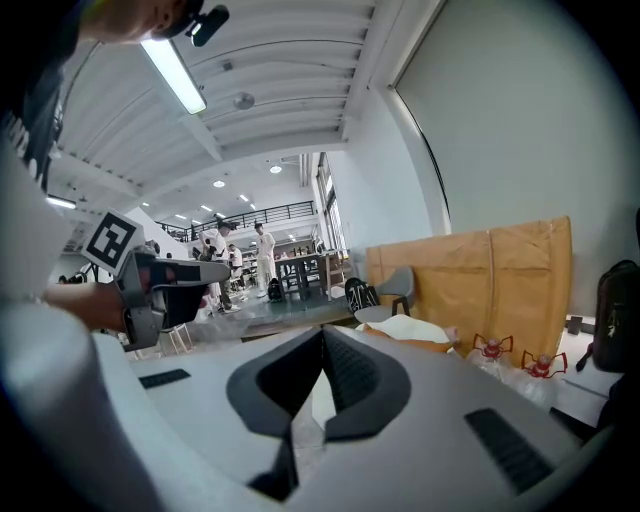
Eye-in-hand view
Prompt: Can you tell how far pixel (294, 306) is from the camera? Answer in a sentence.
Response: The depth is 2.28 metres.

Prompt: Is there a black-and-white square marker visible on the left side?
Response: Yes, a black-and-white square marker is on the left.

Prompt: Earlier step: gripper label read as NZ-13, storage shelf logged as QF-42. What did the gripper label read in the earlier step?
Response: The gripper label read NZ-13.

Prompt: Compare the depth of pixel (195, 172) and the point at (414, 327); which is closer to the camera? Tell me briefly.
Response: Closer: the point at (414, 327)

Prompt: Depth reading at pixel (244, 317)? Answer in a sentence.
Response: It's 2.08 metres away.

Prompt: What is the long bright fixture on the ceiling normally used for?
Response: Lighting the room

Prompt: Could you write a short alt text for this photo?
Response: A fisheye view past dark gripper jaws into a bright, white-walled hall with people standing in the background.

